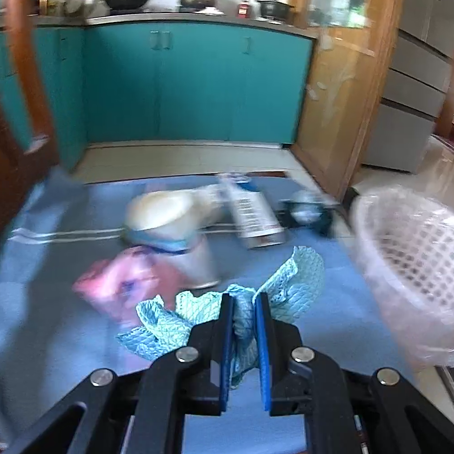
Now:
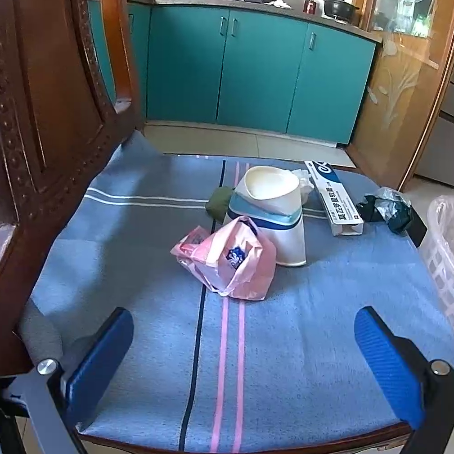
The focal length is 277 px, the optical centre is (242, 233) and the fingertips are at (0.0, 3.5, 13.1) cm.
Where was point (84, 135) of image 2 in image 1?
out of view
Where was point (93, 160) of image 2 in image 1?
[9, 205]
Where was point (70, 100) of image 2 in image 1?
out of view
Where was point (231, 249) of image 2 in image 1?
[124, 281]
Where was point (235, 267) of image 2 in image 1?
[130, 298]
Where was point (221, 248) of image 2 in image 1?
[114, 281]
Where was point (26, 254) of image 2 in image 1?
out of view
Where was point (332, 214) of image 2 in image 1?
[242, 227]
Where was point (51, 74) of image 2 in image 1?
out of view
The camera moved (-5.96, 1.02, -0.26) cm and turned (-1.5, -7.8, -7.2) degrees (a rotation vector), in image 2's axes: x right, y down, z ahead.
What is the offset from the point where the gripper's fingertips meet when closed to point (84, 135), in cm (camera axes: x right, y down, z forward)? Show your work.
Same point in image 1: out of view, so can't triangulate
Depth ≈ 23.4 cm
Right of the camera ≈ -16.0 cm
Down from the camera ≈ -9.9 cm
From the fingertips = (right, down, depth) − fingertips = (-16.0, -9.9, 23.4) − (0.0, 3.5, 13.1) = (-16.0, -13.4, 10.3) cm
Would closing now pinch that exact spot? no
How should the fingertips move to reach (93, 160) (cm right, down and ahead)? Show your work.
Same point in image 1: (9, 205)
Lens distortion: too large to triangulate
Depth ≈ 25.3 cm
Right of the camera ≈ -15.6 cm
Down from the camera ≈ -7.6 cm
From the fingertips = (right, down, depth) − fingertips = (-15.6, -7.6, 25.3) − (0.0, 3.5, 13.1) = (-15.6, -11.1, 12.2) cm
Would closing now pinch that exact spot? no
